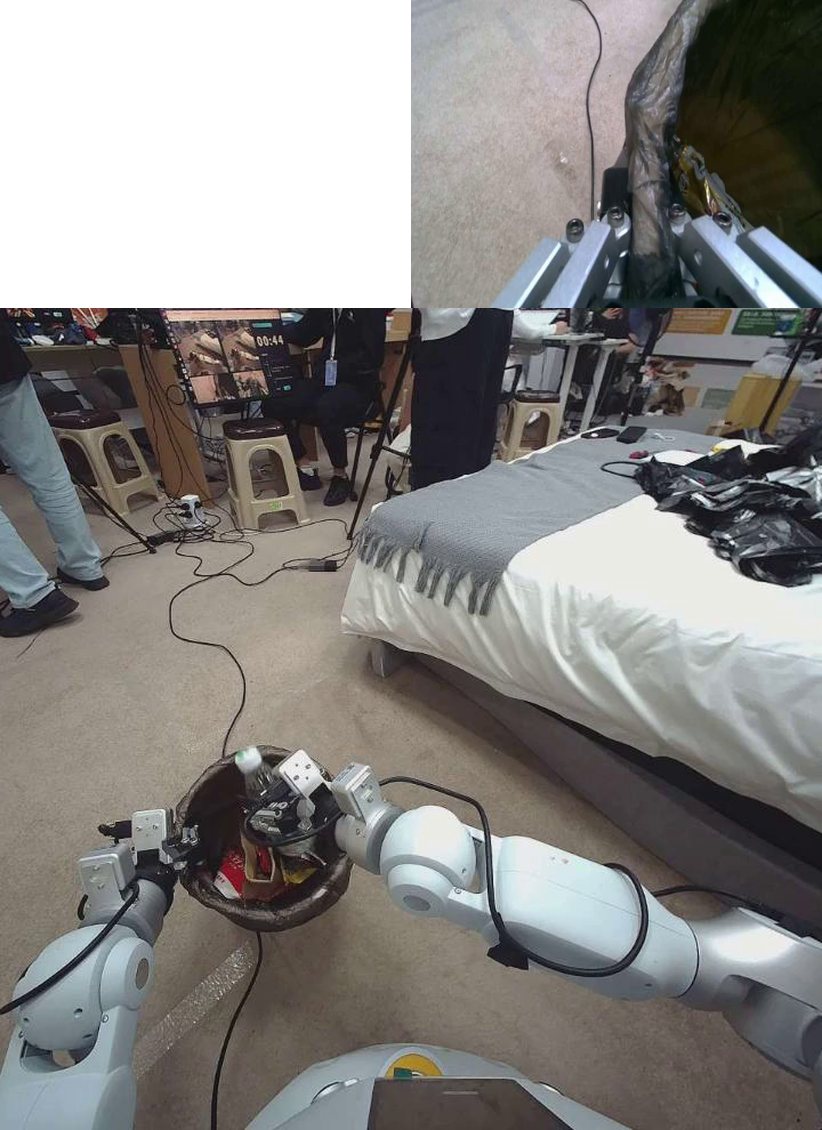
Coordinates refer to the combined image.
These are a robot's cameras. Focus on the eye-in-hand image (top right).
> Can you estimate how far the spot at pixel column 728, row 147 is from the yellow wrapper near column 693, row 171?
0.049 meters
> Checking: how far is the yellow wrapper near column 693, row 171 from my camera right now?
0.283 meters
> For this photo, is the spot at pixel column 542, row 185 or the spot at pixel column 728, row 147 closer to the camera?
the spot at pixel column 728, row 147
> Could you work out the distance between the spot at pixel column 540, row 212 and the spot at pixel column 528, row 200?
0.037 meters
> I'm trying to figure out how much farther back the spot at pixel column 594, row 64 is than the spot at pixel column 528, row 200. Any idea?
0.222 meters
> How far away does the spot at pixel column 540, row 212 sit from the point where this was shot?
0.449 meters
